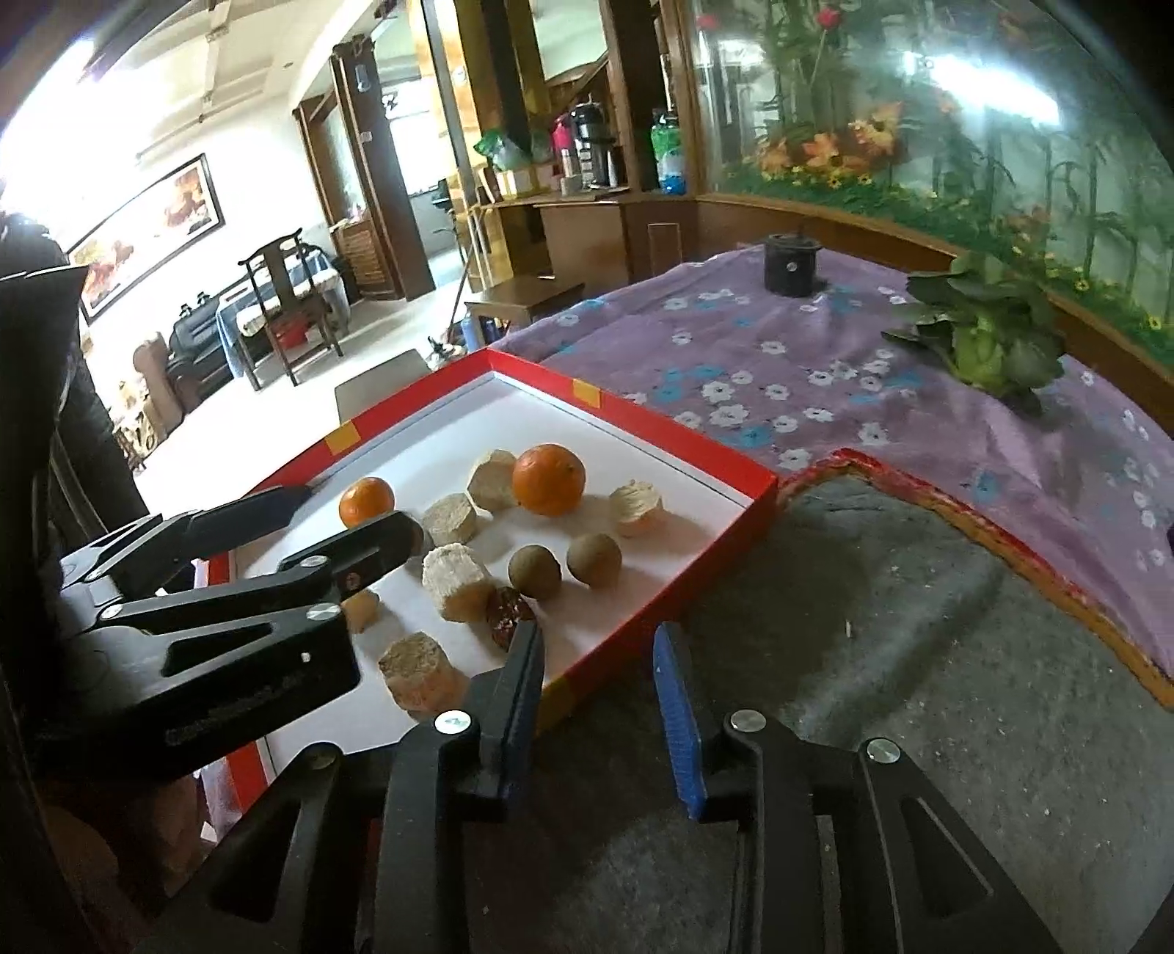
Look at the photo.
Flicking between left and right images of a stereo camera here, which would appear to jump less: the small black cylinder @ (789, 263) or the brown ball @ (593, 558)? the small black cylinder
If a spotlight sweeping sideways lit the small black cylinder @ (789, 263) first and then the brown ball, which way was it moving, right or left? left
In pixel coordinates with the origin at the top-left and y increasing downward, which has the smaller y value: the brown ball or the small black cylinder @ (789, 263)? the small black cylinder
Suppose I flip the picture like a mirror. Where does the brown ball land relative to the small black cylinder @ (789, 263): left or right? right
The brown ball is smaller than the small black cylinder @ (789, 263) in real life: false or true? true
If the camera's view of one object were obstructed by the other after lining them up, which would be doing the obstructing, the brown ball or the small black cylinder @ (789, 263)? the brown ball
